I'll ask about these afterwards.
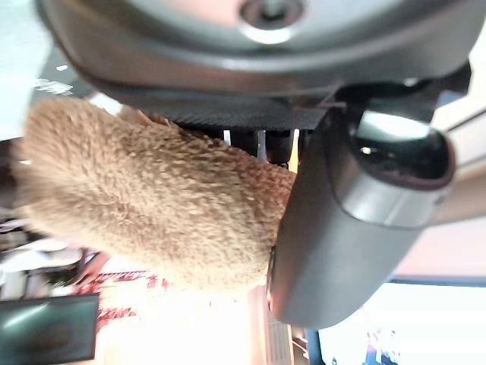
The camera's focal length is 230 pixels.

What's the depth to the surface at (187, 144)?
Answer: 99 millimeters
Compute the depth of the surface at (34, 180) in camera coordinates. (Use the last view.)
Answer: 106 millimeters
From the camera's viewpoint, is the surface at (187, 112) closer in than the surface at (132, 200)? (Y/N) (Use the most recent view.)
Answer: Y
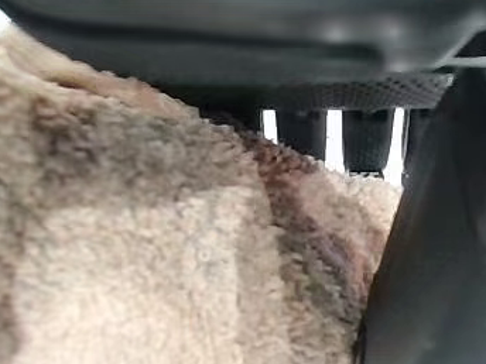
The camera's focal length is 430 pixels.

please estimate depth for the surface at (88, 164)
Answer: 90 millimeters
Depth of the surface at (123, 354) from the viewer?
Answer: 88 millimeters
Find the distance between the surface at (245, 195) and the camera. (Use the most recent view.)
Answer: 91 millimeters
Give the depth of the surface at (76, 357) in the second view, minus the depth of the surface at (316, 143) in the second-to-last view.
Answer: 28 millimeters
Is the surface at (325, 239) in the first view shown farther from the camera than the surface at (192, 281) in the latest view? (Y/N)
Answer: N
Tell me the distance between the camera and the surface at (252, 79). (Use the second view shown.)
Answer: 75 millimeters
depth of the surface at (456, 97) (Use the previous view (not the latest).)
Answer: 53 millimeters
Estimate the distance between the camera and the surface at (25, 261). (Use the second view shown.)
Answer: 87 millimeters
